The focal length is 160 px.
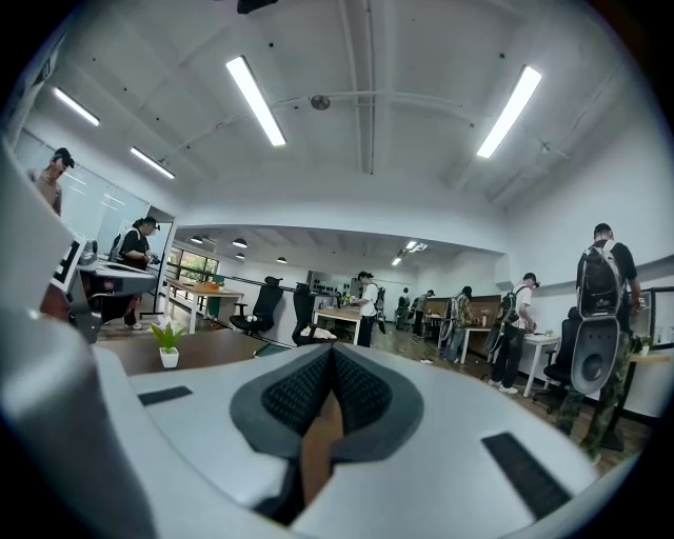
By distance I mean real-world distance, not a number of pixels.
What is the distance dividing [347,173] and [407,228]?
1.554 metres

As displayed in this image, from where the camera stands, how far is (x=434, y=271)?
515.1 centimetres

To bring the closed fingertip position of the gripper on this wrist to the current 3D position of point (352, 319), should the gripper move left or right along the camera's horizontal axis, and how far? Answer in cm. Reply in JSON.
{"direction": "right", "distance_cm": 27.0}

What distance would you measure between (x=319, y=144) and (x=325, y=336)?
3127 mm

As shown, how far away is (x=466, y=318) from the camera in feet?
8.730

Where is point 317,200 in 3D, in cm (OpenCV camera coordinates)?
(-33.2, -122.2, 280.1)

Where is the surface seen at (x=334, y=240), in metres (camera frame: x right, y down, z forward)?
(-0.040, -0.892, 5.372)

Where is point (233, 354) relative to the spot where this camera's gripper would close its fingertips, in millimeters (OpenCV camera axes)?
(-424, 317, 448)

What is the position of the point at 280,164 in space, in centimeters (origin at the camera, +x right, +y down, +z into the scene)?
(-121.6, -226.4, 307.9)

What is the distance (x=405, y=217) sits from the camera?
2488 mm

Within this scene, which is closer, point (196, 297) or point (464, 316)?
point (196, 297)

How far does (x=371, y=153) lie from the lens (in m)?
2.265

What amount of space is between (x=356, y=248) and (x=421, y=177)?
133.33 inches

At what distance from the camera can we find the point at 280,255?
6.004 m

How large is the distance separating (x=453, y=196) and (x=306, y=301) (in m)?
3.157

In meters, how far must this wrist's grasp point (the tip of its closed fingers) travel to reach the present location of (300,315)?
2.099

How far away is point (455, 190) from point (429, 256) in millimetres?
3289

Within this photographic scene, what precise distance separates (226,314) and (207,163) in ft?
12.038

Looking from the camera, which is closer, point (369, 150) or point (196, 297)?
point (196, 297)

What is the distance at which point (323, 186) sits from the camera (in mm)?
2827

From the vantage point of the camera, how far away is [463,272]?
3.664 metres

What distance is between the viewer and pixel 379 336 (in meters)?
4.419

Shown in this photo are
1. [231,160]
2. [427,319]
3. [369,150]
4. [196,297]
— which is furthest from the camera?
[427,319]

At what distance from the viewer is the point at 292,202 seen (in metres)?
2.884

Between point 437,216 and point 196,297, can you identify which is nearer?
point 196,297

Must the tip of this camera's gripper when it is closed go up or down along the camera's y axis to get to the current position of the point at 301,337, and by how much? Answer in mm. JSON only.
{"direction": "down", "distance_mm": 853}

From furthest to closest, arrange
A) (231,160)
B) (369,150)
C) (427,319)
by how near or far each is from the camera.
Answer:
1. (427,319)
2. (231,160)
3. (369,150)
